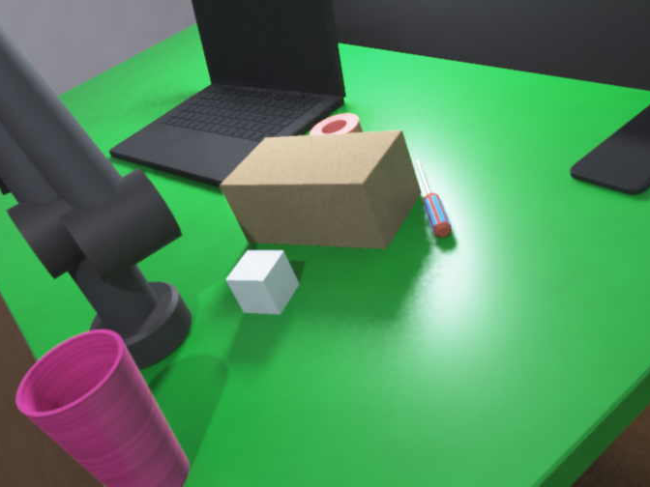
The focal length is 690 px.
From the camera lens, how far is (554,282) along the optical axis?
1.688ft

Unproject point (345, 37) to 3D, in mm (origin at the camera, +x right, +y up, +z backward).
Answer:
(41, 404, -1358)

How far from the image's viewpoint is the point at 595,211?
1.852 ft

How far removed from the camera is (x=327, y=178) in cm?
61.1

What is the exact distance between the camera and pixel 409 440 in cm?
44.6

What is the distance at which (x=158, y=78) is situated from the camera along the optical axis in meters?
1.293

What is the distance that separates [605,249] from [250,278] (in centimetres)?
28.5

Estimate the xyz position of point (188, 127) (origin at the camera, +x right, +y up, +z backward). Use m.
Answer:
(-0.195, 0.167, -1.001)

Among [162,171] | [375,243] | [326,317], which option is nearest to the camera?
[326,317]

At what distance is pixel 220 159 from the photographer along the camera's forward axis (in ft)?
2.864

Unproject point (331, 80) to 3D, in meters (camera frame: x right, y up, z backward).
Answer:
(0.009, 0.213, -0.908)

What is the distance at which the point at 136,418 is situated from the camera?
0.437 meters

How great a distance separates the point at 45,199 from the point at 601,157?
46.5 centimetres

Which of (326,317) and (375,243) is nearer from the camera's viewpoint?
(326,317)

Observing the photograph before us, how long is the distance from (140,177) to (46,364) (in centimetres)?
16.1

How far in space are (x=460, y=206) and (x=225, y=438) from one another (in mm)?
294

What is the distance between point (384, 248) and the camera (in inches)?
24.53

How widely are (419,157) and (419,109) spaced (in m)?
0.116

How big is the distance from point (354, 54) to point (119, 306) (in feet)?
2.019

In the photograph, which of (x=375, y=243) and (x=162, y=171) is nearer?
(x=375, y=243)

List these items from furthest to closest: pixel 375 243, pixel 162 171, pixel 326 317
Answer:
1. pixel 162 171
2. pixel 375 243
3. pixel 326 317

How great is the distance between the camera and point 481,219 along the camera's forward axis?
0.608 meters
